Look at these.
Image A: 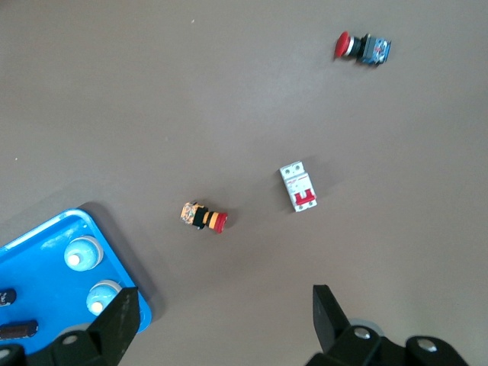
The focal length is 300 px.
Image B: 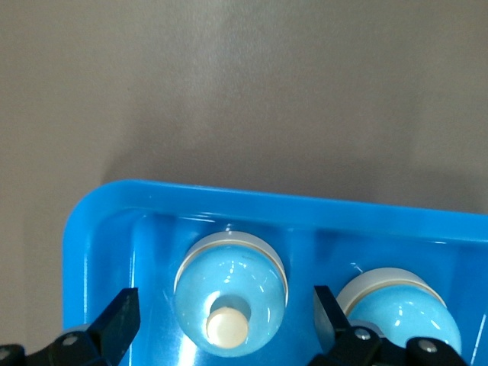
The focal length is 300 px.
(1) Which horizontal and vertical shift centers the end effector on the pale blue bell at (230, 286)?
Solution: Right 0.4cm; up 1.7cm
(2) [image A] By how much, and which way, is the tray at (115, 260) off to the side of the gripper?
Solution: Left 22.0cm
